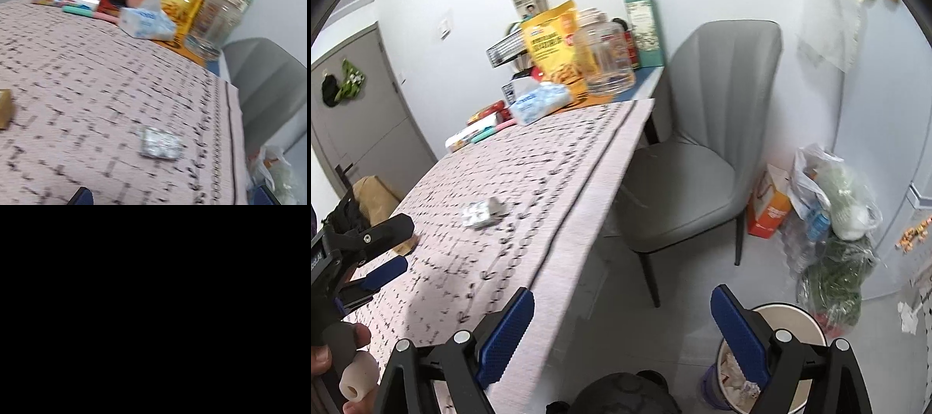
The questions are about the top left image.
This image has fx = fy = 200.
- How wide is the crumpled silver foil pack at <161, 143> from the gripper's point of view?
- 3.0 cm
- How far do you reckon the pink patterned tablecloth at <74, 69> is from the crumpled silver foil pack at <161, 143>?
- 17.9 cm
